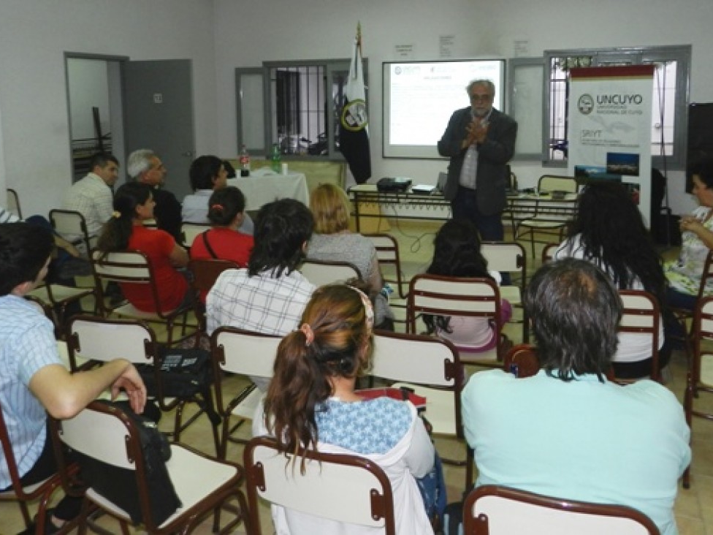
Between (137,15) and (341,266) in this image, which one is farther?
(137,15)

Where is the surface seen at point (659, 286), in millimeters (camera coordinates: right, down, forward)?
(1214, 78, 3261)

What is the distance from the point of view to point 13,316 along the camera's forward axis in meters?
2.22

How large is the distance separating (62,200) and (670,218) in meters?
6.10

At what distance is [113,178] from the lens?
6.30m

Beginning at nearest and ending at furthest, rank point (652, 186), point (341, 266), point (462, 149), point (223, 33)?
point (341, 266) → point (462, 149) → point (652, 186) → point (223, 33)

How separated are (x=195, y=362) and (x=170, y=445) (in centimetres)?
60

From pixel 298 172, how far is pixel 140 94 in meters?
2.02

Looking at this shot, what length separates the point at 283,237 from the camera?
3.05 metres

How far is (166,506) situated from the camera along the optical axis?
2109 mm

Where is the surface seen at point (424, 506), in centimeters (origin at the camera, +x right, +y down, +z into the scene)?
(18, 62, 210)

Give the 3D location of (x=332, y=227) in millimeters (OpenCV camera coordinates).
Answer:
(-120, -200, 4041)

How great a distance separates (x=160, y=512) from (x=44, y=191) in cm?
640

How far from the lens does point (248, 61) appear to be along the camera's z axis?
9.98m

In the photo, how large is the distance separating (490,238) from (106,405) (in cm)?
438

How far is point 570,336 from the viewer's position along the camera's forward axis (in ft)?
5.80

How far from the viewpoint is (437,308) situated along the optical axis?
136 inches

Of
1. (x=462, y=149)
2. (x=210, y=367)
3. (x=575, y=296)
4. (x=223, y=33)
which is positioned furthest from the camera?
(x=223, y=33)

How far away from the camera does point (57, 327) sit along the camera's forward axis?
4396mm

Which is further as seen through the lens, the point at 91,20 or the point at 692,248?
the point at 91,20

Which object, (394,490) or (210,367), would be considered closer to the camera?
(394,490)

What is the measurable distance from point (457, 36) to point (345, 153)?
1.77m

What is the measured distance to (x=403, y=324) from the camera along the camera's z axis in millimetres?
4747
